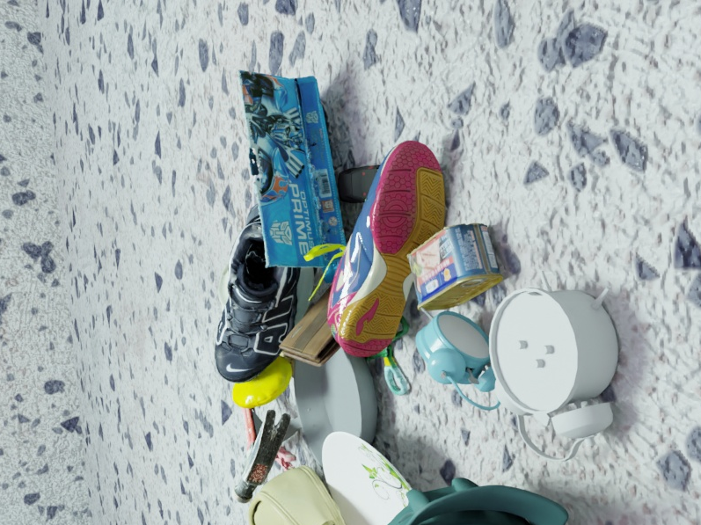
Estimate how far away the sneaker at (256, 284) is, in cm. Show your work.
Edges: (256, 206), (227, 380)
Real size across the line of sight ~ 22.2 cm
Apparent size = sqrt((256 - 227)**2 + (380 - 206)**2) = 176 px
Focal length ~ 810 px
Distance from the camera = focal length * real size / apparent size = 810 * 22.2 / 176 = 102.2 cm
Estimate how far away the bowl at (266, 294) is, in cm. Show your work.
Edges: (222, 288), (313, 288)
Real size across the line of sight ~ 12.8 cm
Apparent size = 313 - 222 = 91 px
Distance from the camera = focal length * real size / apparent size = 810 * 12.8 / 91 = 113.9 cm
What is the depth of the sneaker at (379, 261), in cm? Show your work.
Edges: (431, 150), (344, 350)
Real size across the line of sight ~ 23.6 cm
Apparent size = sqrt((431 - 344)**2 + (350 - 150)**2) = 218 px
Distance from the camera = focal length * real size / apparent size = 810 * 23.6 / 218 = 87.7 cm
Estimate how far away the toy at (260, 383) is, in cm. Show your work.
Edges: (234, 402), (292, 366)
Real size across the line of sight ~ 9.5 cm
Apparent size = sqrt((292 - 234)**2 + (402 - 366)**2) = 68 px
Distance from the camera = focal length * real size / apparent size = 810 * 9.5 / 68 = 113.2 cm
